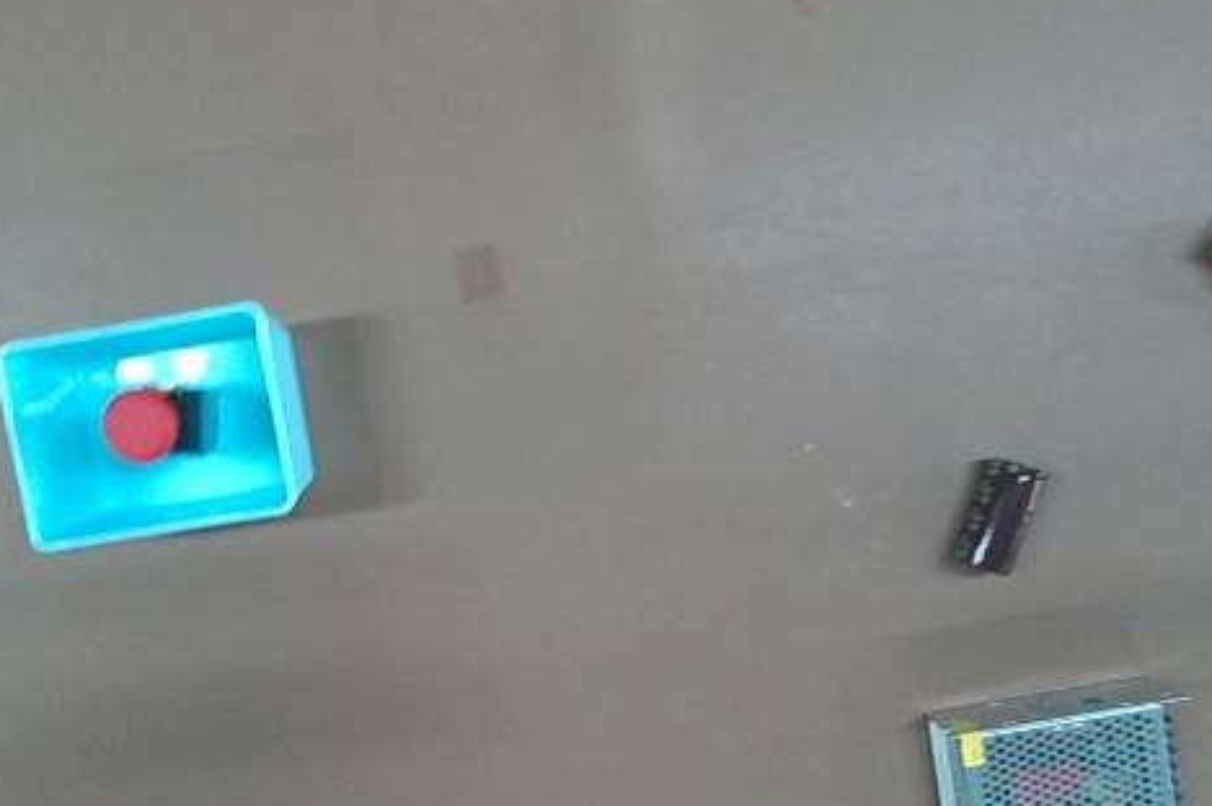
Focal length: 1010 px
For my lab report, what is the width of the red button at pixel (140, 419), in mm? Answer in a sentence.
The red button at pixel (140, 419) is roughly 37 mm across.
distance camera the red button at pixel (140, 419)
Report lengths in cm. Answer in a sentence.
The red button at pixel (140, 419) sits 50.5 cm from the camera.
